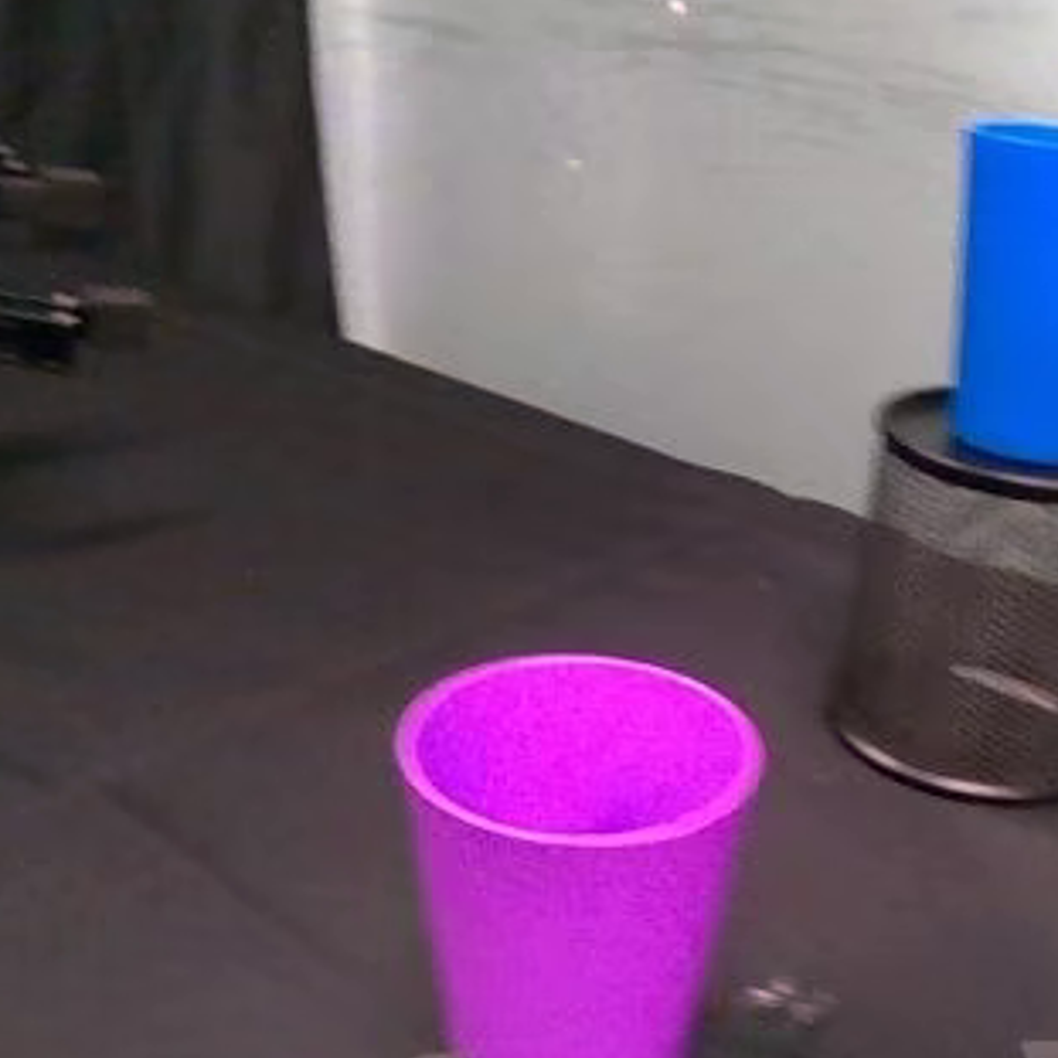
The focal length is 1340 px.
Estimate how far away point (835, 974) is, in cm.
31.4
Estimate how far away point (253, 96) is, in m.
1.010
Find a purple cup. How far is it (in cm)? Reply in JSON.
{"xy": [576, 784], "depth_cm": 27.7}
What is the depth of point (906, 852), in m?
0.361
